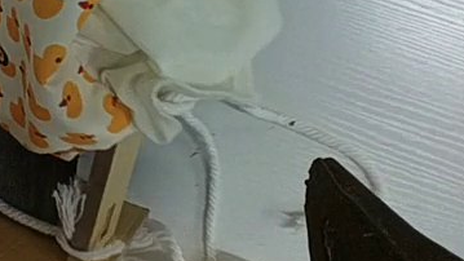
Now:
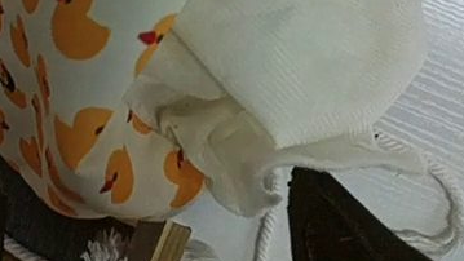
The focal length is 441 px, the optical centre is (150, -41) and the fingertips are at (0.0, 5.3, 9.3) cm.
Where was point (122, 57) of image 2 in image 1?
[70, 14]
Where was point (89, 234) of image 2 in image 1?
[58, 179]
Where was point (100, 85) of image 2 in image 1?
[58, 32]
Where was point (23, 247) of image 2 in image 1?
[9, 205]
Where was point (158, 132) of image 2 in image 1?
[99, 82]
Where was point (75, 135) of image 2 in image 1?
[44, 62]
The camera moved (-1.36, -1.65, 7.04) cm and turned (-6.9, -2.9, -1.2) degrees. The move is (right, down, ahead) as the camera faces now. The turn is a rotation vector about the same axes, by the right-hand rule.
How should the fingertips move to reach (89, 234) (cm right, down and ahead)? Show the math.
Match in image 1: (58, 179)
Lens distortion: too large to triangulate
Estimated depth ≈ 15.6 cm
Right of the camera ≈ -2.5 cm
Down from the camera ≈ 11.3 cm
From the fingertips = (right, down, depth) - fingertips = (-2.5, 11.3, 15.6) - (0.0, 5.3, 9.3) = (-2.5, 6.0, 6.3) cm
Would the fingertips close on that exact spot? no
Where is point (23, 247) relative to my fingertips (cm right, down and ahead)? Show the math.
Match in image 1: (9, 205)
Lens distortion: too large to triangulate
Estimated depth ≈ 16.0 cm
Right of the camera ≈ -5.6 cm
Down from the camera ≈ 12.7 cm
From the fingertips = (right, down, depth) - fingertips = (-5.6, 12.7, 16.0) - (0.0, 5.3, 9.3) = (-5.6, 7.4, 6.7) cm
Would the fingertips close on that exact spot? no
